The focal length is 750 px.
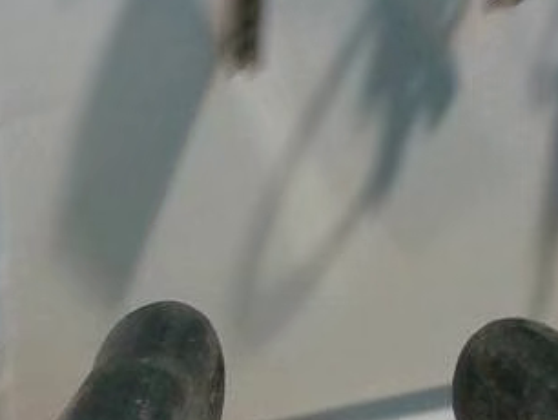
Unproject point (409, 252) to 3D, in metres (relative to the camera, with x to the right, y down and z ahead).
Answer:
(0.035, 0.012, 0.202)

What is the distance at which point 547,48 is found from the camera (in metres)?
0.201

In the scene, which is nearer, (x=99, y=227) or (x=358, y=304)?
(x=99, y=227)

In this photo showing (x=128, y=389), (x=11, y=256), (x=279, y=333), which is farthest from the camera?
(x=279, y=333)

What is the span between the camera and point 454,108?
0.637ft

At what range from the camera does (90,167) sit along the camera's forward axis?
0.535 feet

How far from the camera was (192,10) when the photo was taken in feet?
0.530

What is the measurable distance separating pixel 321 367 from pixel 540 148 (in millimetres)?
85

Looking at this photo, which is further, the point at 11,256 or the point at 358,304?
the point at 358,304

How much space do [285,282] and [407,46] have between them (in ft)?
0.210

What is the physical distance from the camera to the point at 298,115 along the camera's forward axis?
178 mm

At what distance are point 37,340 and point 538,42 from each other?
5.67 inches

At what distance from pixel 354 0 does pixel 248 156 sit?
0.042 meters

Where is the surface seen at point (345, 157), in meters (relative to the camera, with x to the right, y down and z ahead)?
(0.016, -0.012, 0.186)

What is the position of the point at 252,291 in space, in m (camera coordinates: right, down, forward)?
(-0.006, 0.020, 0.187)

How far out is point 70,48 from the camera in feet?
0.508

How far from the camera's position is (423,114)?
191mm

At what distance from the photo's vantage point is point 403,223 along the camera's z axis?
0.198 metres

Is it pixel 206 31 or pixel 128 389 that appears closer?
pixel 128 389

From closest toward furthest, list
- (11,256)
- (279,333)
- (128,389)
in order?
(128,389)
(11,256)
(279,333)

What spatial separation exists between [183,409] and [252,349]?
0.387ft

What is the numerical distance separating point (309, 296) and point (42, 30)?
88 mm

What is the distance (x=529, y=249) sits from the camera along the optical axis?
218 millimetres
